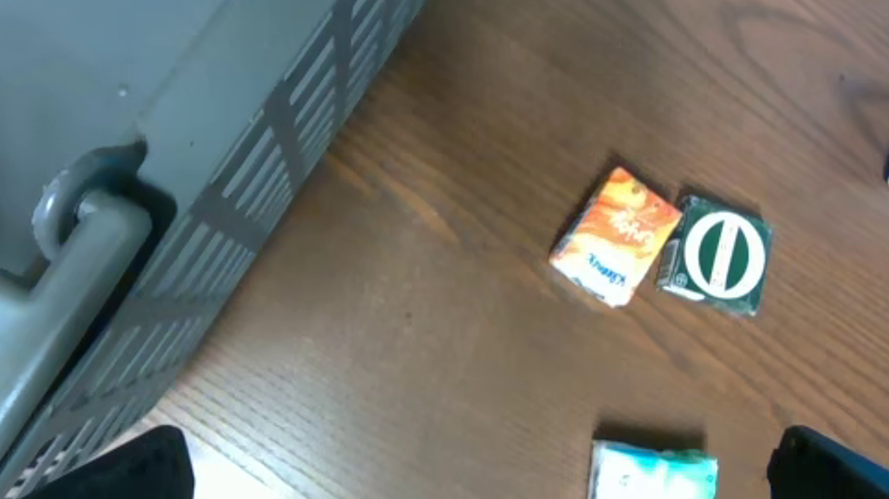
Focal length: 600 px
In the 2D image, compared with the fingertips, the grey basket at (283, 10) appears higher.
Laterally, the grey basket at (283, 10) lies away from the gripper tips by 0.057 meters left.
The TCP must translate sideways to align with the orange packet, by 0.082 meters right.
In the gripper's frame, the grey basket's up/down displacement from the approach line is 0.058 meters up.
